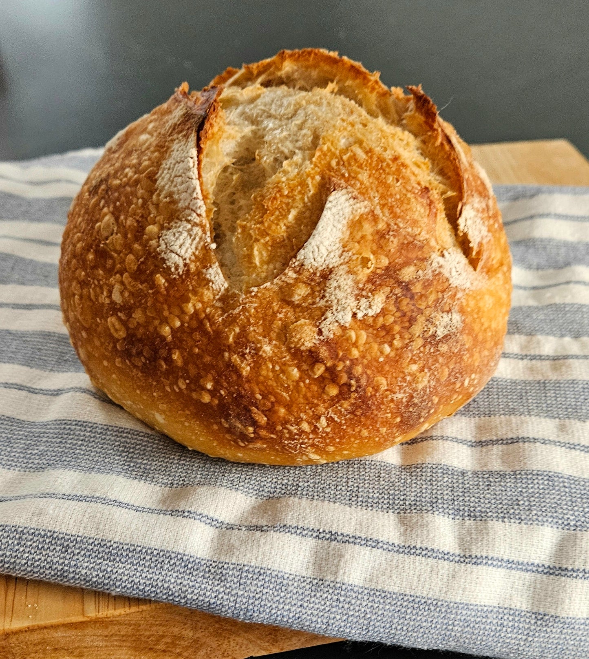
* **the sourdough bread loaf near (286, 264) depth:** 45 centimeters.
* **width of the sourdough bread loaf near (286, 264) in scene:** 20 centimeters.
